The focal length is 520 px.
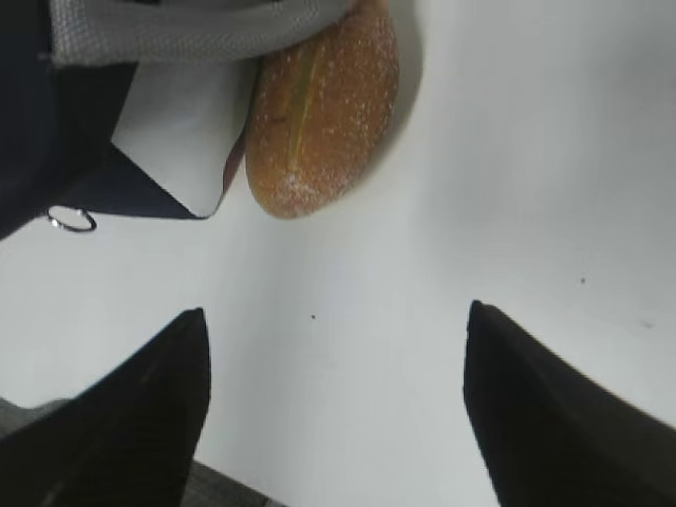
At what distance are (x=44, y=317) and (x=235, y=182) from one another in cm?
19.9

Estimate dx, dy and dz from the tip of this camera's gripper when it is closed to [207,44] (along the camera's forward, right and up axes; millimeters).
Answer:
(56, -44, 90)

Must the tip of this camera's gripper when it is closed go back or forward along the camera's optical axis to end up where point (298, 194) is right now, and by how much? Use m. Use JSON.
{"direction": "forward", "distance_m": 0.125}

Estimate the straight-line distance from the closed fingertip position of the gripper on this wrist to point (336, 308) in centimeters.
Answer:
16.4

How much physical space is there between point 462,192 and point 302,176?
7.9 cm

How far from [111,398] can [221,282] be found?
0.242 metres

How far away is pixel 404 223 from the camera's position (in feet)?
0.878

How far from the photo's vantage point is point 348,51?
22.3 cm

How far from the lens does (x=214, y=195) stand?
0.988 feet

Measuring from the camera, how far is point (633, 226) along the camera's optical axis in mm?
222

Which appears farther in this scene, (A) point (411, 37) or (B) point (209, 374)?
(A) point (411, 37)

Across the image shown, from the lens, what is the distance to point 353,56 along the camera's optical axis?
22.3cm

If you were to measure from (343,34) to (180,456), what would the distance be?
7.12 inches

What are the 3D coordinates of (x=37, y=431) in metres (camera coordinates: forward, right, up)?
(0.072, -0.042, -0.027)

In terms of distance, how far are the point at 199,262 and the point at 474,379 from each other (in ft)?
0.811

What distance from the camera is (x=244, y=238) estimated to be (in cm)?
31.2

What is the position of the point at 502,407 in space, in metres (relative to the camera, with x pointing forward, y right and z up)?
(0.097, 0.030, -0.032)

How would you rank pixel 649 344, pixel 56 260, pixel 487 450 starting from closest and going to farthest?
pixel 487 450 → pixel 649 344 → pixel 56 260

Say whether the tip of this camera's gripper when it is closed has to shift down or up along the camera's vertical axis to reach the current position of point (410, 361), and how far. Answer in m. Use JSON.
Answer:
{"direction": "down", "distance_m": 0.039}

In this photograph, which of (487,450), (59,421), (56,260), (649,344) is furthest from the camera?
(56,260)

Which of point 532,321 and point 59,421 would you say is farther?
point 532,321

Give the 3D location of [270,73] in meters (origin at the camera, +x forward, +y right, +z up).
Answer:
(0.234, -0.031, 0.073)

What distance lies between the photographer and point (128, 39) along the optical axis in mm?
153

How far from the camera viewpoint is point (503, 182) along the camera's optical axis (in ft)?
0.806

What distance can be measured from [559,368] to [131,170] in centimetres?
22.5

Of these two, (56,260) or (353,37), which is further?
(56,260)

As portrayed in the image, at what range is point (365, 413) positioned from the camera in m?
0.274
